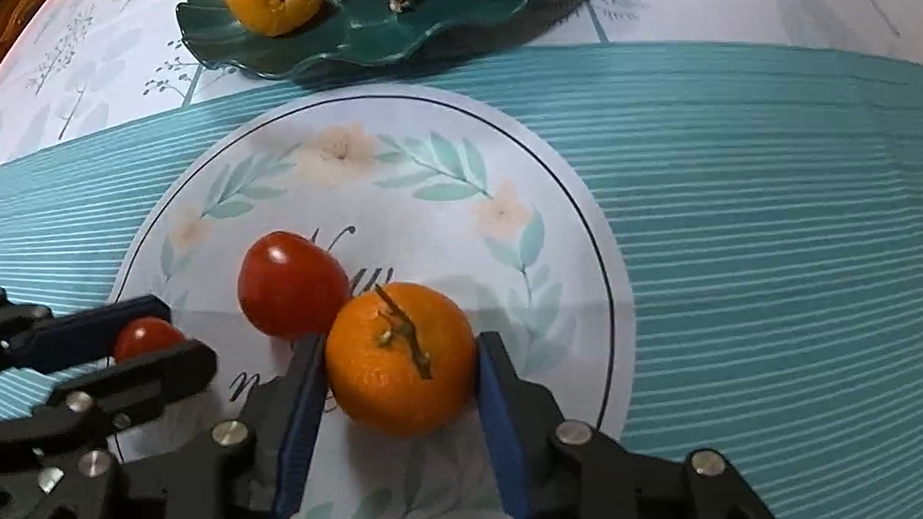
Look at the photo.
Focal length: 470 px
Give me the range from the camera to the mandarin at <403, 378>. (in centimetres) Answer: 10.2 centimetres
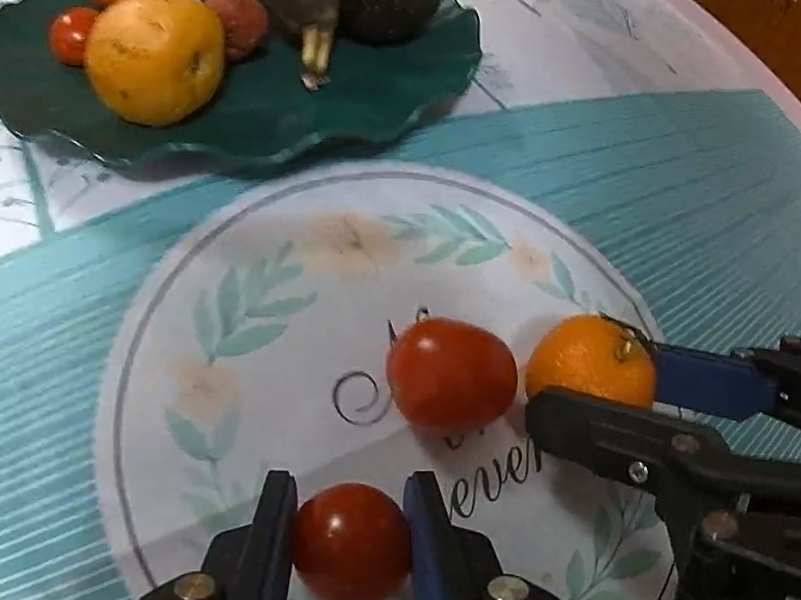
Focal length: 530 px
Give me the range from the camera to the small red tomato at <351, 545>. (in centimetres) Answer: 10.6 centimetres
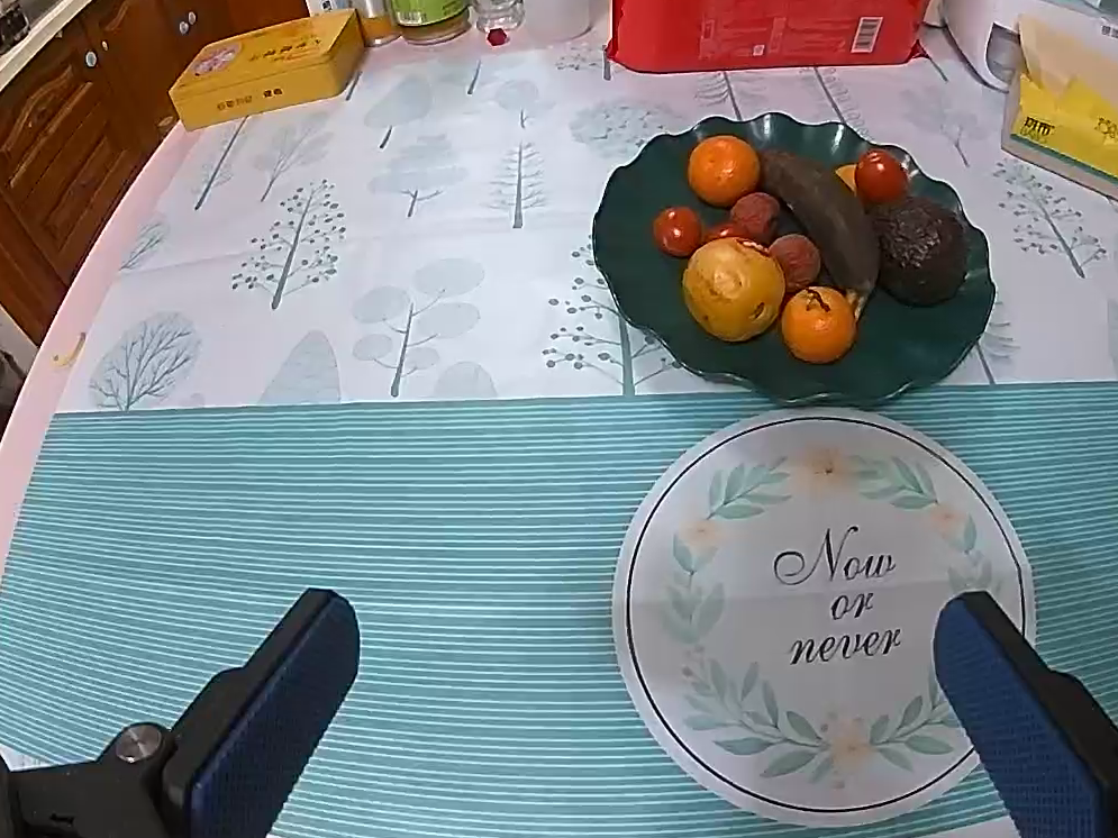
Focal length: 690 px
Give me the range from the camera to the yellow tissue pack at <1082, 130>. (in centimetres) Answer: 43.5 centimetres
